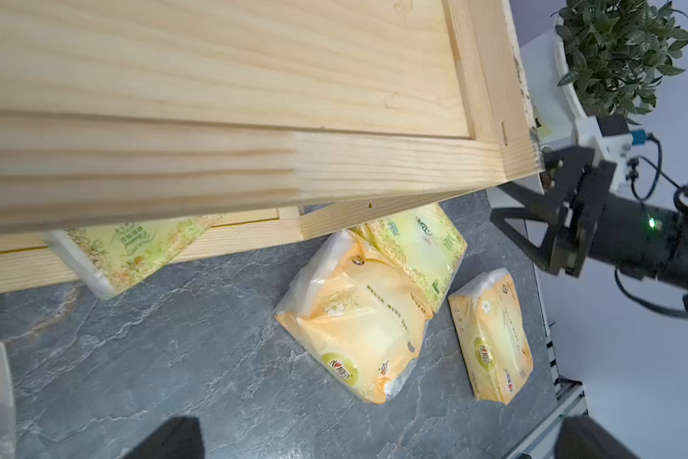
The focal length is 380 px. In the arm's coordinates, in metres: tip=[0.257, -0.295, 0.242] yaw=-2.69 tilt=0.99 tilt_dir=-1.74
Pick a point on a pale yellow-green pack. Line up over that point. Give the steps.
Pale yellow-green pack: at (485, 307)
Spot straight below the gripper: (149, 374)
Error right in the image ≈ 0.335 m
Error up in the image ≈ 0.055 m
Image right, in the arm's axes = (cos(yaw), sin(yaw)) = (cos(-2.69), sin(-2.69)) = (-0.900, -0.436)
Image up, in the arm's axes = (-sin(yaw), cos(yaw)) = (0.436, -0.900)
Move = error right * image right + error up * image up = 0.335 * (-0.900, -0.436) + 0.055 * (0.436, -0.900) = (-0.278, -0.196) m
Target = tip + move = (0.257, -0.295) + (-0.278, -0.196) = (-0.021, -0.491) m
Length of the move = sqrt((-0.278)^2 + (-0.196)^2) = 0.340 m
Lined up before the move (within 0.02 m)? 0.340 >= 0.02, so no
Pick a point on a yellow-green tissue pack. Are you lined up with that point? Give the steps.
Yellow-green tissue pack: at (418, 236)
Spot straight below the gripper: (149, 374)
Error right in the image ≈ 0.217 m
Error up in the image ≈ 0.116 m
Image right, in the arm's axes = (cos(yaw), sin(yaw)) = (cos(-2.69), sin(-2.69)) = (-0.900, -0.436)
Image up, in the arm's axes = (-sin(yaw), cos(yaw)) = (0.436, -0.900)
Move = error right * image right + error up * image up = 0.217 * (-0.900, -0.436) + 0.116 * (0.436, -0.900) = (-0.145, -0.199) m
Target = tip + move = (0.257, -0.295) + (-0.145, -0.199) = (0.112, -0.494) m
Length of the move = sqrt((-0.145)^2 + (-0.199)^2) = 0.246 m
Lined up (within 0.02 m)? 0.246 >= 0.02, so no
